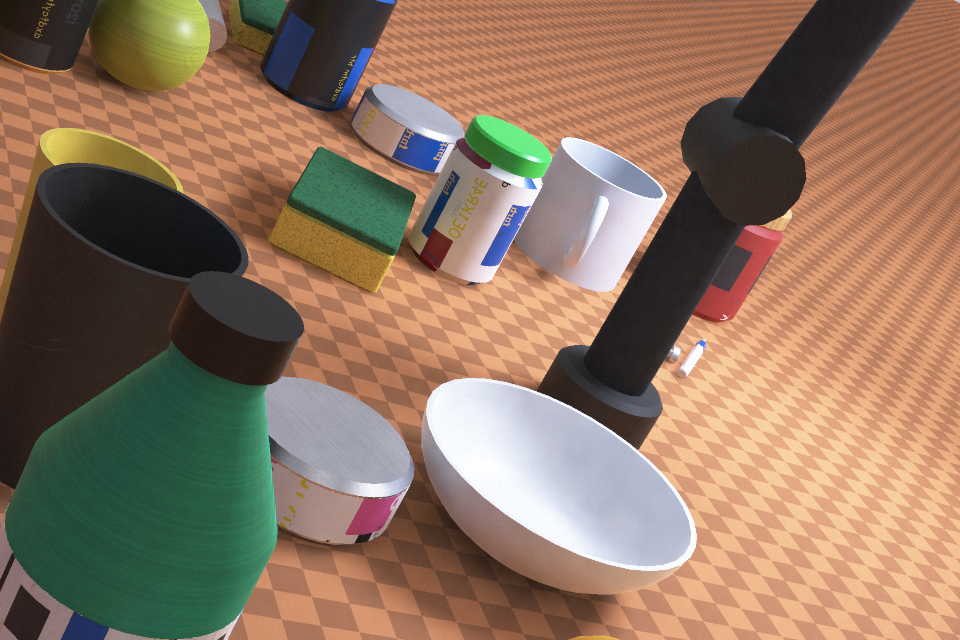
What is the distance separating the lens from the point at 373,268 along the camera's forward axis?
2.983 feet

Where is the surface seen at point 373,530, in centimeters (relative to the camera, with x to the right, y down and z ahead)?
(-4.7, 9.2, 66.8)

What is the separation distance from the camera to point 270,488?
390 mm

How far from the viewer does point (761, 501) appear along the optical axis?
92.5 centimetres

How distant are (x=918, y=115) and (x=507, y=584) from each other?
2.26 metres

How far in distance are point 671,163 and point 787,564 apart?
0.76 meters

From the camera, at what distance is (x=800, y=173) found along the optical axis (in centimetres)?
81.3

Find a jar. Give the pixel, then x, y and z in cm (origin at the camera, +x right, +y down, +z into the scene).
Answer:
(479, 201), at (0.0, -7.5, 96.9)

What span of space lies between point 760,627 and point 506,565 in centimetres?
16.5

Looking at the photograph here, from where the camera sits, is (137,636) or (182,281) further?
(182,281)

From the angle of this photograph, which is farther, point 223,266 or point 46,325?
point 223,266

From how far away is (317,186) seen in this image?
93.0 centimetres

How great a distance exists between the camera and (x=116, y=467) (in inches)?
14.36

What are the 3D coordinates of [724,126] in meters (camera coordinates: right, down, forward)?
(0.131, -0.104, 0.819)

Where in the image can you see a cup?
(95, 294)

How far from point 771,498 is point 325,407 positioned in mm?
355

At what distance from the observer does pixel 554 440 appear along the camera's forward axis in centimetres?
80.0

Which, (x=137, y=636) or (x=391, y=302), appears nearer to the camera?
(x=137, y=636)

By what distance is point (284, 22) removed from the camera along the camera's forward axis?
115.2 cm
